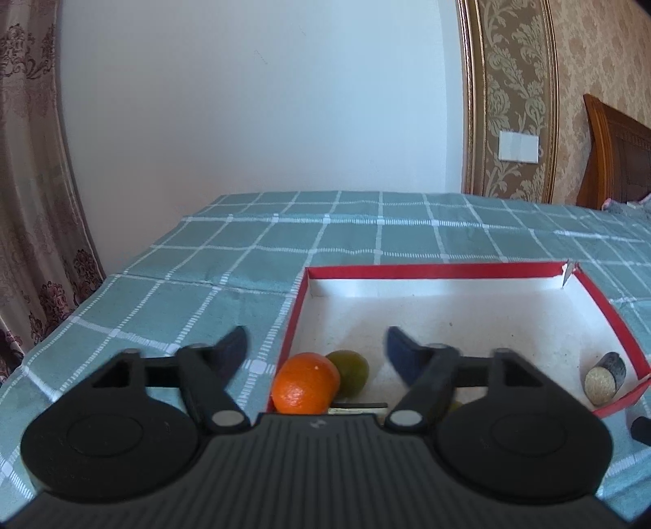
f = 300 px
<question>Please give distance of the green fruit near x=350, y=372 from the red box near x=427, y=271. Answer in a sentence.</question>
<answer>Between the green fruit near x=350, y=372 and the red box near x=427, y=271, the distance is 0.151 metres.</answer>
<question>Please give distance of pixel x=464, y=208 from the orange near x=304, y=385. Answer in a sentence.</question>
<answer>Between pixel x=464, y=208 and the orange near x=304, y=385, the distance is 0.500 metres.</answer>
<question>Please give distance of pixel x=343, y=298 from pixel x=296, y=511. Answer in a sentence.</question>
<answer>Between pixel x=343, y=298 and pixel x=296, y=511, the distance is 0.272 metres.</answer>
